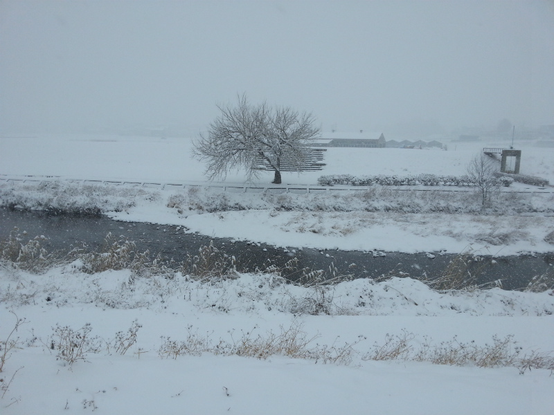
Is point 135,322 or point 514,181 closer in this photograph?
point 135,322

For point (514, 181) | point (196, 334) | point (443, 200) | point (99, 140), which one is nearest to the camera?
point (196, 334)

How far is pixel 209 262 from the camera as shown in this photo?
12.3m

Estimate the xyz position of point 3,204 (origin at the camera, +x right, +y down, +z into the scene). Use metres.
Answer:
(-18.32, -0.21, 20.44)

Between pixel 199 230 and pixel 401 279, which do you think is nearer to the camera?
pixel 401 279

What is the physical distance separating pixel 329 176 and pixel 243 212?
34.4 feet

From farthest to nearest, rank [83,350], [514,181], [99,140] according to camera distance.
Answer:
[99,140] > [514,181] > [83,350]

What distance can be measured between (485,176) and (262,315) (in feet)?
69.6

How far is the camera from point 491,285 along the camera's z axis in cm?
1073

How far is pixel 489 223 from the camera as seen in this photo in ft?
55.1

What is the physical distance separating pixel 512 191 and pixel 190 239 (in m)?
22.9

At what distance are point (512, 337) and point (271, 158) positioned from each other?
62.9ft

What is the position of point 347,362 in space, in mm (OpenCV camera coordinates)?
(1153, 2513, 4949)

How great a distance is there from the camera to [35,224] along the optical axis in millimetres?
17109

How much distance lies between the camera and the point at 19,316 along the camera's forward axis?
660cm

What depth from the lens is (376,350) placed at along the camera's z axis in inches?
221

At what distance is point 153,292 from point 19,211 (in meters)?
17.7

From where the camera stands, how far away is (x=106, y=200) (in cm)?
2042

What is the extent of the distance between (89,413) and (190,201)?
703 inches

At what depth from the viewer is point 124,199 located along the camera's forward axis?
2056 cm

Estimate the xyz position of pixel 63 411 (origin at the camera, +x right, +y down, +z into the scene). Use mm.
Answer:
(-2302, 2205, 3285)

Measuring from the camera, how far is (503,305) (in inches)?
347
